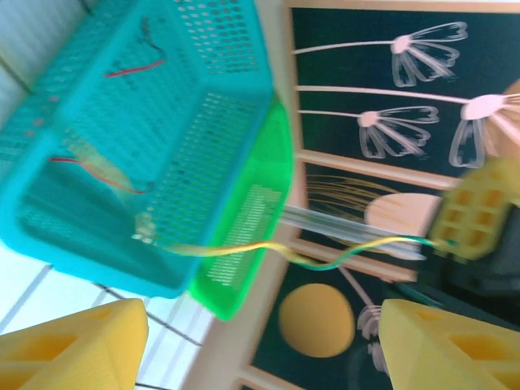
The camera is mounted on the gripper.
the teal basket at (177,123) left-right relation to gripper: left
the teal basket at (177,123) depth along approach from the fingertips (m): 0.399
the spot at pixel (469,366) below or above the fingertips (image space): below
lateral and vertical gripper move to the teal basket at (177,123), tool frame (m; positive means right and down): -0.122, 0.041
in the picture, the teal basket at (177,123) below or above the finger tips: above
